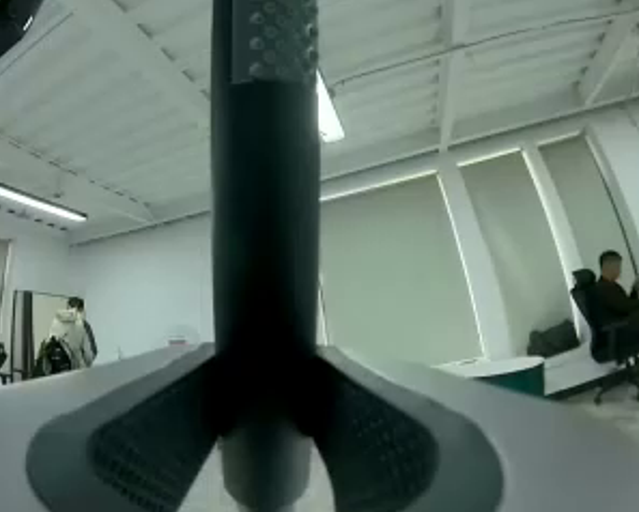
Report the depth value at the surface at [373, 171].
3.973 meters

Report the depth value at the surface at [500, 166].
3.584 meters

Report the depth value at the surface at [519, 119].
3.230 meters

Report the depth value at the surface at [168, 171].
3.369 meters

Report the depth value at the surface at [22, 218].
3.785 meters

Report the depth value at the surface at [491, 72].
2.665 meters

